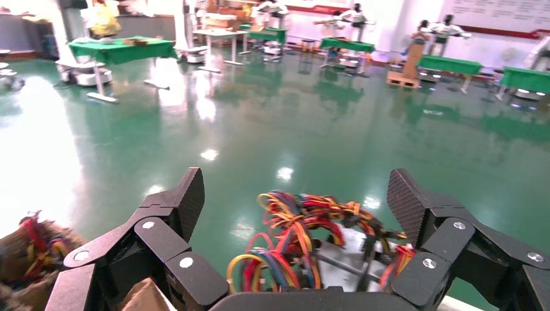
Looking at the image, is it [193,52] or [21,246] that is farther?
[193,52]

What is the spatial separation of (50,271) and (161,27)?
4335 millimetres

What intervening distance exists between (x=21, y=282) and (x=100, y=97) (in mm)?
2675

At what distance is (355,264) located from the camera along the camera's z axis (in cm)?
35.9

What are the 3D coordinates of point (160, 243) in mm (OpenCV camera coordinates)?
(-36, 27, 88)

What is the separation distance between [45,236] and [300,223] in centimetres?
38.4

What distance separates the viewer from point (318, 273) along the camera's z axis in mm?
346

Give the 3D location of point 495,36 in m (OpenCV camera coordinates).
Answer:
(3.171, -1.775, 4.070)

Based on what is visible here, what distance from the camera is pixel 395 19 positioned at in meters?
4.190

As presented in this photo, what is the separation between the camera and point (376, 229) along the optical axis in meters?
0.367

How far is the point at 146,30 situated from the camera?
3.883m

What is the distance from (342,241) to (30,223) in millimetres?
451

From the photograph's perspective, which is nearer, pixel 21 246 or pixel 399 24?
pixel 21 246

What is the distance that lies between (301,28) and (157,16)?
2.154 meters

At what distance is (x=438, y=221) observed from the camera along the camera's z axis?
0.344ft

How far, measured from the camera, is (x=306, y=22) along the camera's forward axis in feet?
14.676

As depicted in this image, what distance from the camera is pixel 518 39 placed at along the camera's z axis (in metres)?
4.018

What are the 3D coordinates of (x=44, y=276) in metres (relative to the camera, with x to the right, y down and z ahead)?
(-0.340, 0.174, 0.410)

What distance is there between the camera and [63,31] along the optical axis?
2.525 m

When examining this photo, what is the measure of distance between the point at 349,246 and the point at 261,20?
4625 mm
